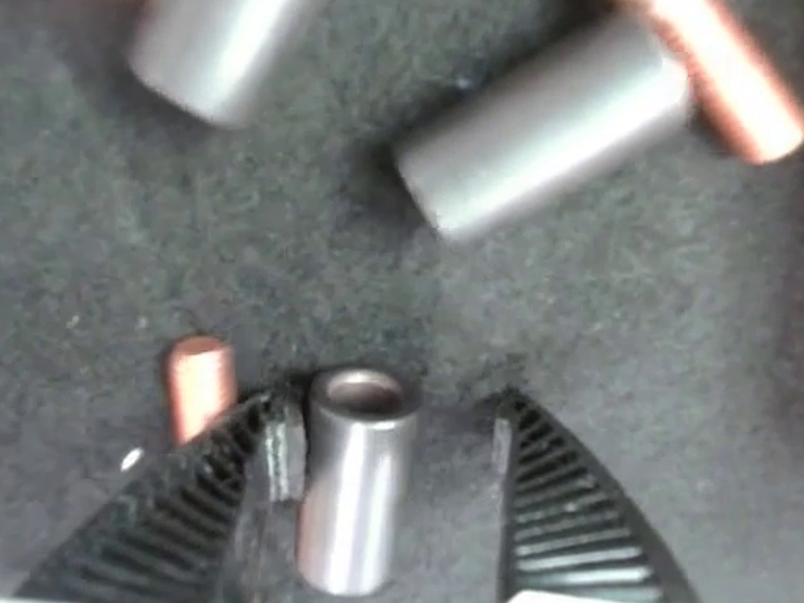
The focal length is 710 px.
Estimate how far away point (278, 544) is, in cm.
15.5
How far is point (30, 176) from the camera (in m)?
0.121
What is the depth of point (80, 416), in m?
0.139
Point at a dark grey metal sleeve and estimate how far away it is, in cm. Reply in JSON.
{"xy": [564, 121], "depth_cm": 10.3}
